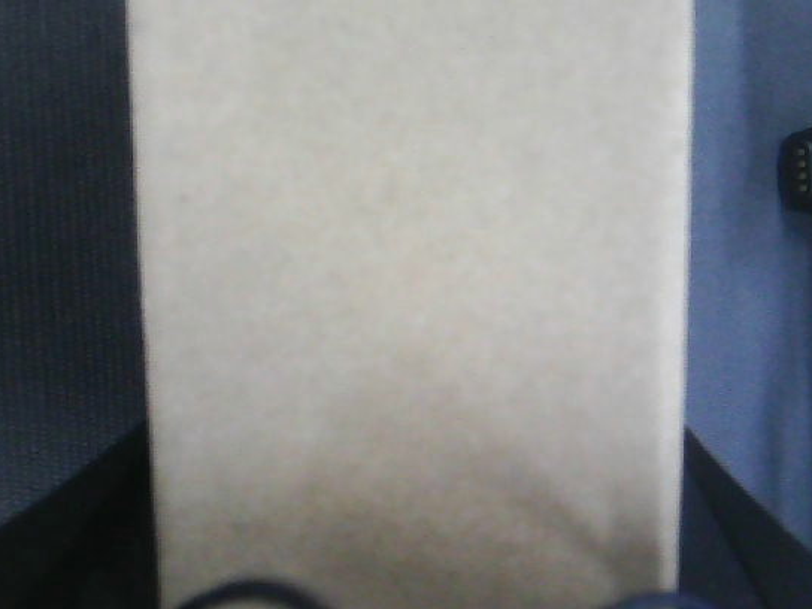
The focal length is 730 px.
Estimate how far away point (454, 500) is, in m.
0.073
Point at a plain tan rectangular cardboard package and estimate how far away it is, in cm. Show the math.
Pixel: (412, 124)
Endpoints: (144, 274), (684, 274)
Size in the image = 684 − 144 = 540 px
Physical size ≈ 5.4 cm
Distance = focal length × physical size / size in the image = 730 × 5.4 / 540 = 7.3 cm
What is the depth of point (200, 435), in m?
0.073
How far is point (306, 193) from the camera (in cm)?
7.3
